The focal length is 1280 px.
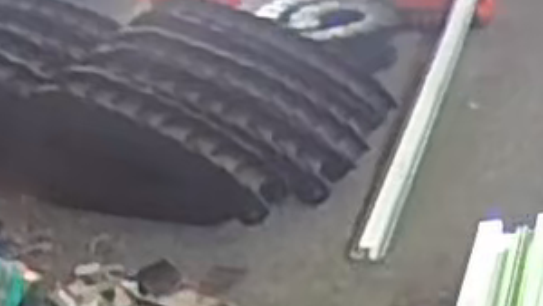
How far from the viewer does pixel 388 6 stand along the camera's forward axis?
0.865 meters

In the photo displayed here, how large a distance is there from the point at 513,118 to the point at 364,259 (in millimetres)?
185

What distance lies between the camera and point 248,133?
2.181 ft

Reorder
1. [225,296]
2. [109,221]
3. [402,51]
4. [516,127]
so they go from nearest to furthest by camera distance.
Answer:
[225,296] → [109,221] → [516,127] → [402,51]

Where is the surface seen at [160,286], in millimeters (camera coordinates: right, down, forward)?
(-52, 62, 602)

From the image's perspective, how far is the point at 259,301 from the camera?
0.595m

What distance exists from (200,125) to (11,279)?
0.492 feet

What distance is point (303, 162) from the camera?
0.669 m

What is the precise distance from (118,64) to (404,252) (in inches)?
7.18

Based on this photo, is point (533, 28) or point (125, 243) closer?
point (125, 243)

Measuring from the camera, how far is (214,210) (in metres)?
0.650

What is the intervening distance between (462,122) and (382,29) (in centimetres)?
12.8

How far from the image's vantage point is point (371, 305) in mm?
582

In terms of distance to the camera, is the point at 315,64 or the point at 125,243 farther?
the point at 315,64

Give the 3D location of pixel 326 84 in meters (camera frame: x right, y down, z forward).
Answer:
(0.032, -0.040, 0.746)

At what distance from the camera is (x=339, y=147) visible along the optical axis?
0.694 metres

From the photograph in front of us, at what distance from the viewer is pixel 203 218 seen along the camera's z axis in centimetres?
65.4

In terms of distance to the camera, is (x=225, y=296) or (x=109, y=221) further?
(x=109, y=221)

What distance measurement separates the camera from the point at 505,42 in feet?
2.878

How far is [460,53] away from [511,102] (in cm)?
7.2

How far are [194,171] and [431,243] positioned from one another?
0.123m

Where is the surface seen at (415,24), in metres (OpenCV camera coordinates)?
(0.100, -0.089, 0.886)

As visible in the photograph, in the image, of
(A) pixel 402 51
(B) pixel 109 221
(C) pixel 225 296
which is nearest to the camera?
(C) pixel 225 296
